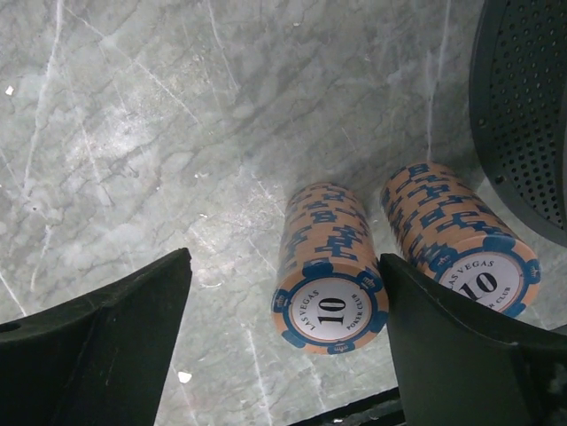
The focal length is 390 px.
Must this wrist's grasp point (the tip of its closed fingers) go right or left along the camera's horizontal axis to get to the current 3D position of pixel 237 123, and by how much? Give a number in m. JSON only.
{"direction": "left", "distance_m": 0.020}

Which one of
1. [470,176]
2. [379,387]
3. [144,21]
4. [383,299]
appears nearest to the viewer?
[383,299]

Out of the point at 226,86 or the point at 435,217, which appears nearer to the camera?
the point at 435,217

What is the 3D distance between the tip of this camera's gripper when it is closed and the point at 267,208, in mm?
45

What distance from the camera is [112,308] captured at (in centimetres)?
8.9

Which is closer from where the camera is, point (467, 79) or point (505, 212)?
point (467, 79)

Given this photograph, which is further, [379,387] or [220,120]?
[379,387]

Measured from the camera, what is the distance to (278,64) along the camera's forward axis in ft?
0.521

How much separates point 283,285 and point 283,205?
0.067 m

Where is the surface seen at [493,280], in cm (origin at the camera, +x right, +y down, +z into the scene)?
(6.8, 2.2, 12.2)

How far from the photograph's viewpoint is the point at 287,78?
16.1cm

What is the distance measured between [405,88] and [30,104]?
16.3cm

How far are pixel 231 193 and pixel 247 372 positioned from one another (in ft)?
0.397

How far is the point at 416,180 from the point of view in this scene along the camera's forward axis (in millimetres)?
162

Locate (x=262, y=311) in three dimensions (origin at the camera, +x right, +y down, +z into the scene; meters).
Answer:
(-0.012, 0.055, 0.218)

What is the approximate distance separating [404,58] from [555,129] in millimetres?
75

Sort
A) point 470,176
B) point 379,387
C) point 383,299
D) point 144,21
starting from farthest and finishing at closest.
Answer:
point 379,387, point 470,176, point 144,21, point 383,299

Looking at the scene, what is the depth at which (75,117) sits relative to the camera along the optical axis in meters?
0.173

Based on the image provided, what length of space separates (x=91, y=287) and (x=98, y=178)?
0.067m

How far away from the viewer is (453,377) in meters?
0.076

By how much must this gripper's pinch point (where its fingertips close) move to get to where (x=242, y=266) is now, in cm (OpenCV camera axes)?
(-2.1, 1.0, 5.6)

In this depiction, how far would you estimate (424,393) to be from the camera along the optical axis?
9.4 cm

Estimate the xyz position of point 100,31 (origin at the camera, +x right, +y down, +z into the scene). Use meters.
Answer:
(-0.074, -0.073, 0.156)

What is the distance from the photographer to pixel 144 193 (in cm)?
18.8

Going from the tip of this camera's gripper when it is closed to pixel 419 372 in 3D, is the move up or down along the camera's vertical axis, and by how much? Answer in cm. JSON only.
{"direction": "down", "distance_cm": 2.3}

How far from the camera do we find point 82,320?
80 millimetres

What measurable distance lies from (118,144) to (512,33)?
0.172 meters
